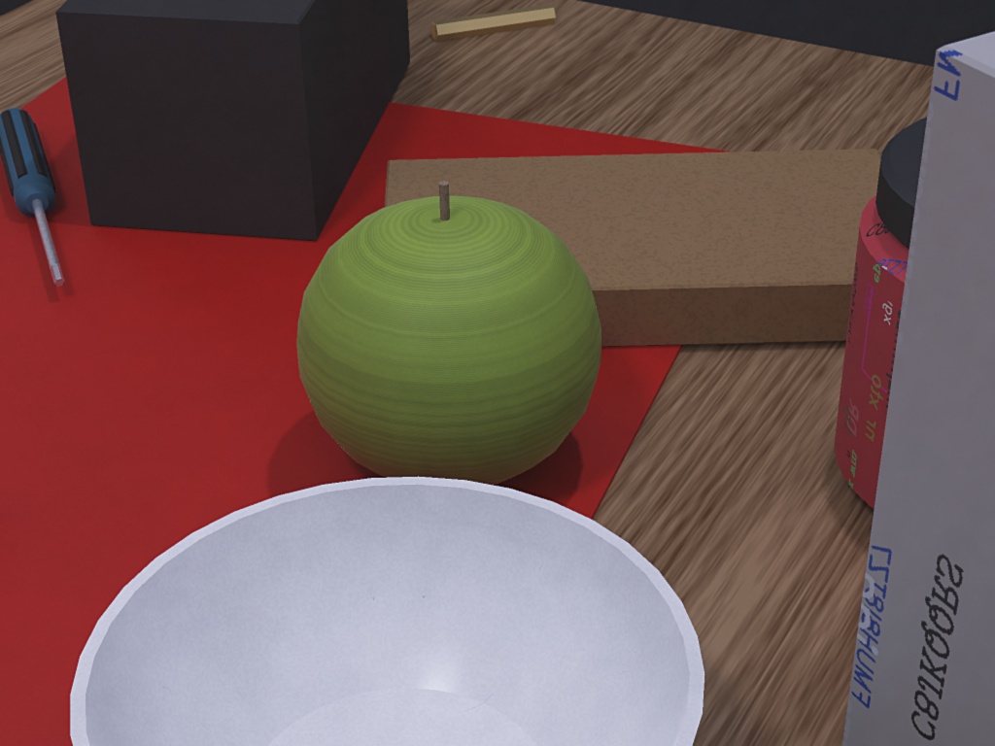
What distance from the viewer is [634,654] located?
372 millimetres

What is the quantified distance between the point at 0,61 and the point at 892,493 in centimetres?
53.8

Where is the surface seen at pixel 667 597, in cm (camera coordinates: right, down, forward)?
(3.6, 4.8, 36.3)

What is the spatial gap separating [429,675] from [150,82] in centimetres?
25.4

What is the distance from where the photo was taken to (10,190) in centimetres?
60.4

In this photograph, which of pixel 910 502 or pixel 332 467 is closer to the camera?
pixel 910 502

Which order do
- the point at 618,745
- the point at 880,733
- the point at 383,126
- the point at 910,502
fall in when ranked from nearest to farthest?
1. the point at 910,502
2. the point at 880,733
3. the point at 618,745
4. the point at 383,126

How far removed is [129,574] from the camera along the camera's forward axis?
44.0cm

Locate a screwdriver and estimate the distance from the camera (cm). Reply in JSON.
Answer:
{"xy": [29, 177], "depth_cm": 59.8}

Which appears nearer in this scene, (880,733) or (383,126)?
(880,733)

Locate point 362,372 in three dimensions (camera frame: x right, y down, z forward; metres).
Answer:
(-0.034, 0.000, 0.426)

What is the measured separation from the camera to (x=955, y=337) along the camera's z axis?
265mm

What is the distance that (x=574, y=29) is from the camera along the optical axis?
0.746 meters

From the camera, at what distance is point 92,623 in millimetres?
424

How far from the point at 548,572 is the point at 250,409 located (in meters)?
0.143

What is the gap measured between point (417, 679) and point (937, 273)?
181 millimetres

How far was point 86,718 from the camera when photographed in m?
0.337

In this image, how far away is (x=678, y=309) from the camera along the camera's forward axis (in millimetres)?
519
